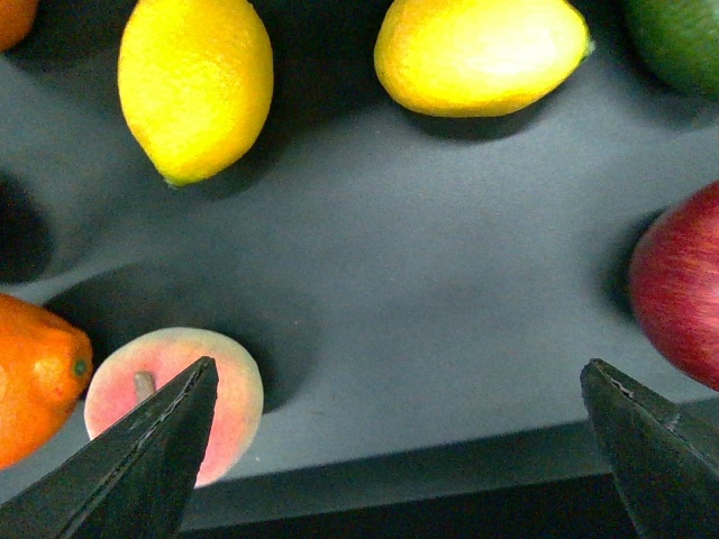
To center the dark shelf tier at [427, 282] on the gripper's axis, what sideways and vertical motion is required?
In the gripper's own frame, pointing the fingers straight at the dark shelf tier at [427, 282] calls for a shift of 0.026 m to the right and 0.045 m down.
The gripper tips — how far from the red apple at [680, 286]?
The gap from the gripper tips to the red apple at [680, 286] is around 0.111 m.
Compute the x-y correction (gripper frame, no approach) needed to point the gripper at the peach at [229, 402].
The alignment correction needed for the peach at [229, 402] in the gripper frame is 0.069 m to the left and 0.086 m down.
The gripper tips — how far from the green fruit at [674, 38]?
The gap from the gripper tips to the green fruit at [674, 38] is around 0.161 m.
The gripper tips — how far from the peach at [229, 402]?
The gap from the gripper tips to the peach at [229, 402] is around 0.133 m.
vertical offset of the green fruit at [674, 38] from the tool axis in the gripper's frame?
For the arm to point straight at the green fruit at [674, 38], its up/down shift in the gripper frame is 0.063 m up.
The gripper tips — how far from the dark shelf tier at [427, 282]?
The gap from the gripper tips to the dark shelf tier at [427, 282] is around 0.126 m.
